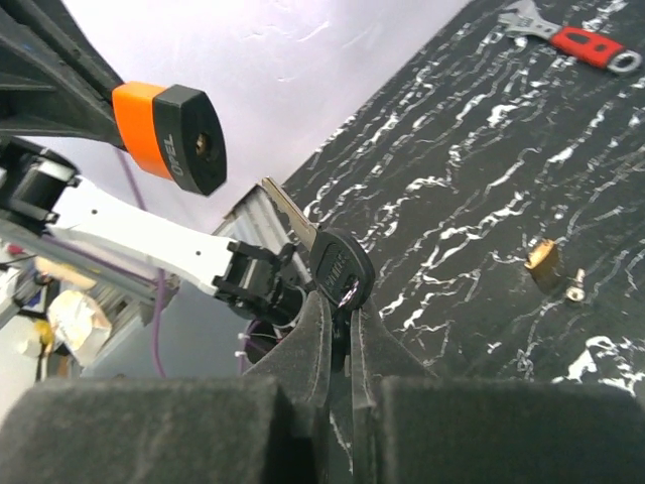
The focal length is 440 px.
Operator: Please work out how wide the orange-and-black plastic-cased padlock is. A rough figure will do. Say it as you would aloud.
Robot: Forty-eight millimetres
Operator: When you look at this picture and think about how far things are from the camera, which would you say is nearer, the key located at [341, 264] or the red-handled wrench?
Robot: The key
Operator: At what distance from the camera does the orange-and-black plastic-cased padlock appear? A rough figure will do. Say it as you would aloud.
Robot: One hundred seventy-seven millimetres
Operator: Judging from the image, how far is the red-handled wrench located at [585, 44] from the orange-and-black plastic-cased padlock located at [165, 118]? A rough figure will do. Say it as you would aloud.
Robot: Five hundred seventy-eight millimetres
